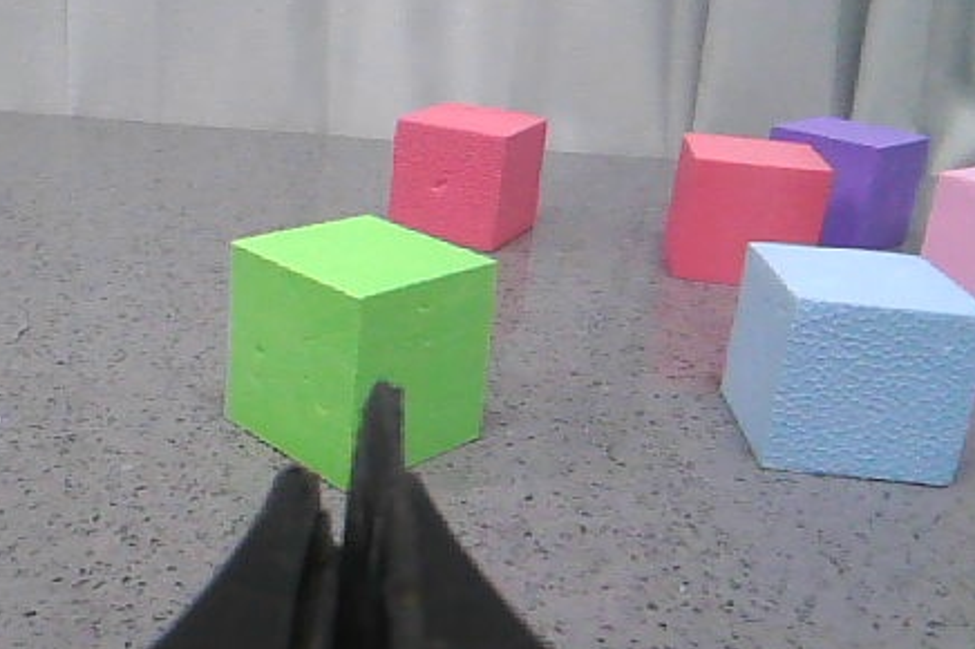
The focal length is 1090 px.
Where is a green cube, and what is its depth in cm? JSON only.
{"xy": [358, 350], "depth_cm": 30.5}
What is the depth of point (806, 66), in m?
0.76
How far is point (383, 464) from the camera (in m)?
0.12
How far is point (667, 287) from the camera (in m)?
0.52
